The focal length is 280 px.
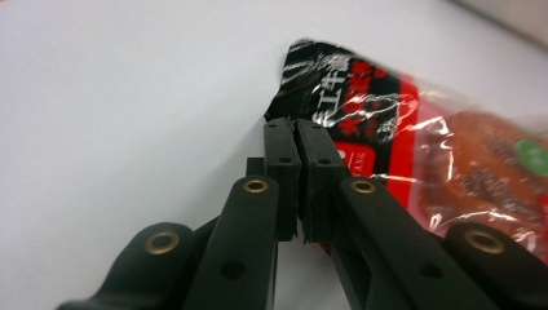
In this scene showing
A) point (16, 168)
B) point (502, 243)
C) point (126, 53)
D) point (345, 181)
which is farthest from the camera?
point (126, 53)

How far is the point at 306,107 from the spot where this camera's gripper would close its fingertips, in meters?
0.028

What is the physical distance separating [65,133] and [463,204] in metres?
0.175

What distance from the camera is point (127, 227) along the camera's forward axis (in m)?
0.114

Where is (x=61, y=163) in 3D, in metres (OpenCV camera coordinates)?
(-0.097, 0.004, 0.126)

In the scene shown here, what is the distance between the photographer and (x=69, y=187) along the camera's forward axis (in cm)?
12.1

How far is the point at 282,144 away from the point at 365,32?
131mm

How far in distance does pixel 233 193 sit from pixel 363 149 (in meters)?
0.059

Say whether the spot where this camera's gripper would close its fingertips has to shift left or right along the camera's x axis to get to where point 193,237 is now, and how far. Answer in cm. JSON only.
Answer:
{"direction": "left", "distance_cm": 2.3}

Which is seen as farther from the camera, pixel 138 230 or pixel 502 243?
pixel 138 230

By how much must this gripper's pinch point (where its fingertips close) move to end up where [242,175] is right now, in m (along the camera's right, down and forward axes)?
(-0.019, 0.014, 0.021)

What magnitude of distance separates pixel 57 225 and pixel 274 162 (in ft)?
0.314

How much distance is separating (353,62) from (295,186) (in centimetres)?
8.3

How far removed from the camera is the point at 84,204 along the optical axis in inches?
4.64

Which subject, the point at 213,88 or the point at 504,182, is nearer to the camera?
the point at 504,182

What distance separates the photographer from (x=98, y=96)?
0.480ft

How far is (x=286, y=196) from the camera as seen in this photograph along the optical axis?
8.6 cm

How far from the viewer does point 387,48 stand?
0.179m

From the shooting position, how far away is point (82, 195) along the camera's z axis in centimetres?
12.0

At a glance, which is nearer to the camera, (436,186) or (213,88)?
(436,186)

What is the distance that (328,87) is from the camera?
0.131 metres

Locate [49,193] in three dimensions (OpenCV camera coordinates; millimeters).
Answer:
(-96, 16, 119)

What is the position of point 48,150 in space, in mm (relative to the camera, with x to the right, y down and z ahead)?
(-105, -2, 129)

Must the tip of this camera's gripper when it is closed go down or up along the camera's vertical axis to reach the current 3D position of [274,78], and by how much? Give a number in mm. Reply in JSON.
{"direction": "up", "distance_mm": 40}

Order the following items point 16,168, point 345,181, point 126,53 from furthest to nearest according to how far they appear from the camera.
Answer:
point 126,53 > point 16,168 > point 345,181

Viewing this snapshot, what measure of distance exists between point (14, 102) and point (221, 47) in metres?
0.111

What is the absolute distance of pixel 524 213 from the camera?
0.098 m
